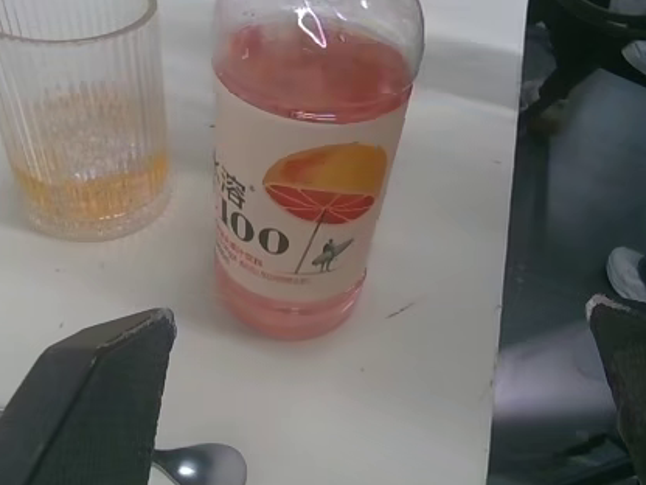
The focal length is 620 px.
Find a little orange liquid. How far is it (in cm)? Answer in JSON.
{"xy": [87, 184], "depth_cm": 24.4}
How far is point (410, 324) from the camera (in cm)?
25.8
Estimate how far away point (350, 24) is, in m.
0.168
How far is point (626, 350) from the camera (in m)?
0.090
